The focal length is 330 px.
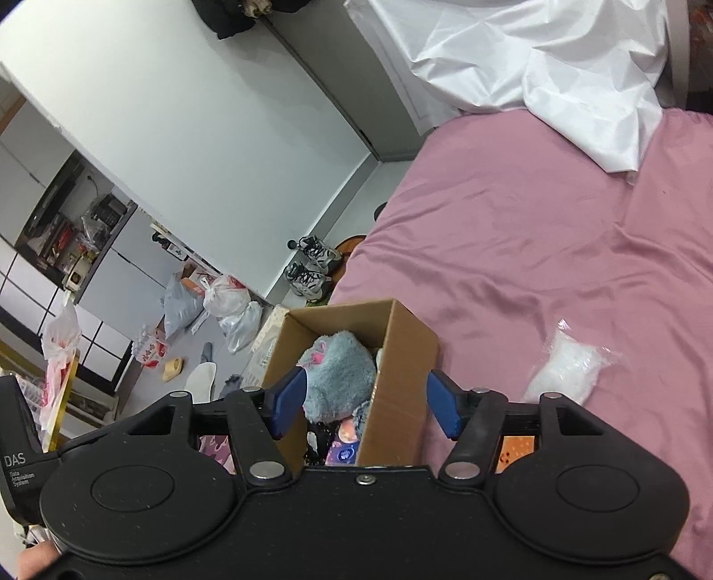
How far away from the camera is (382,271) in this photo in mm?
451

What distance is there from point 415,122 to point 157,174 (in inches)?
36.90

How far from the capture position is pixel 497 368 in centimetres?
28.5

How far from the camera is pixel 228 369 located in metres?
1.375

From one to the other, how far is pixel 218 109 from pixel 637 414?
1.454m

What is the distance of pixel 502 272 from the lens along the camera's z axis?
33.4 cm

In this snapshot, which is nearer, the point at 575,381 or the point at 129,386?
the point at 575,381

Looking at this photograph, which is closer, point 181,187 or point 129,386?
point 181,187

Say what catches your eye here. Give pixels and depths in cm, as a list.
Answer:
- plastic bag (563, 372): 21.6 cm

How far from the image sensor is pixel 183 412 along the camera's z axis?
0.075m

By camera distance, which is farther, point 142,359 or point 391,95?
point 142,359

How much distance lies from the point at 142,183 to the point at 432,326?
3.844 ft

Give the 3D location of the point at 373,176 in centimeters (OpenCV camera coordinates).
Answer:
(4.3, -58.3, 158.9)

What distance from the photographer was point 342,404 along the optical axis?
1.020 feet

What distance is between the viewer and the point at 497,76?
1.581 ft

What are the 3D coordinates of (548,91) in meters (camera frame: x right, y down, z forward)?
(0.300, -0.331, 0.410)

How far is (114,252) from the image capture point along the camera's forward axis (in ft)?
5.911

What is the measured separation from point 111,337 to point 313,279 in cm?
223.5
